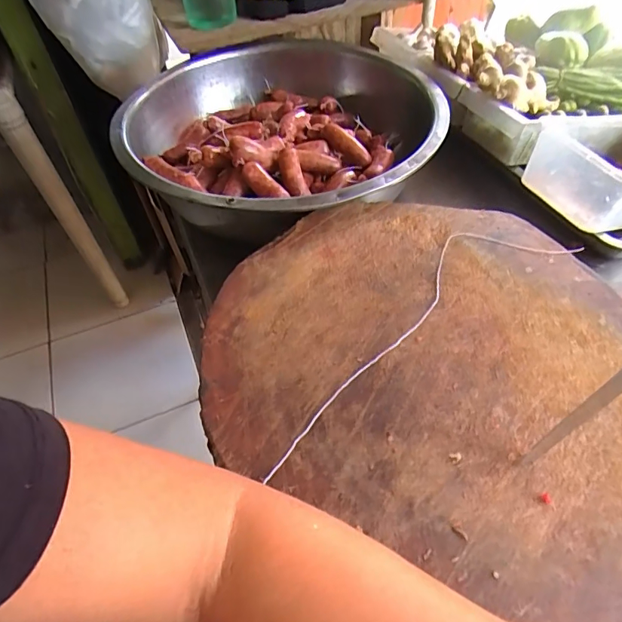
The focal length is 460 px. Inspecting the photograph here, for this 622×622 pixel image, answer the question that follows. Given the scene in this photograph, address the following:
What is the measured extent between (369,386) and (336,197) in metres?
0.234

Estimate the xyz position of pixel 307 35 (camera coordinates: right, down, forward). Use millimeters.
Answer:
(-7, -511, 843)

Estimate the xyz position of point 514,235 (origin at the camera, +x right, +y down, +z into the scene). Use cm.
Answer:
(21.5, -8.0, 48.2)

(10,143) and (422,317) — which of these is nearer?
(422,317)

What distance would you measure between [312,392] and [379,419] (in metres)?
0.058

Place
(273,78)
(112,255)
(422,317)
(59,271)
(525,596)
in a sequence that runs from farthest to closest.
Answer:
(59,271), (112,255), (273,78), (422,317), (525,596)

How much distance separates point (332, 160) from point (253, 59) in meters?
0.285

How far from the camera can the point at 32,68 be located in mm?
987

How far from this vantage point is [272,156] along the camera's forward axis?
1.927ft

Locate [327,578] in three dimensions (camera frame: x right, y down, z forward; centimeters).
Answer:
(0.8, 13.5, 23.3)

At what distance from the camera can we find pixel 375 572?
240 millimetres

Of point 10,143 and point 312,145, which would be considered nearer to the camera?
point 312,145

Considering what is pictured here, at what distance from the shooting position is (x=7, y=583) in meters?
0.187

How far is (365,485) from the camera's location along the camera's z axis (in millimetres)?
327

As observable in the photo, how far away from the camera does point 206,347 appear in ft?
1.307

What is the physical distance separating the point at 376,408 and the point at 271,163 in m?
0.364

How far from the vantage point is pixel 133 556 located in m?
0.211

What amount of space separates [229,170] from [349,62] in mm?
323

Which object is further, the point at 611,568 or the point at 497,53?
the point at 497,53

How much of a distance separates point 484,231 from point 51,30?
0.787 meters

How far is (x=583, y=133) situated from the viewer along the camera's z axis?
611 mm

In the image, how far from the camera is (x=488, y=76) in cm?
61.8

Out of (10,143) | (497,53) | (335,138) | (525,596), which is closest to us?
(525,596)
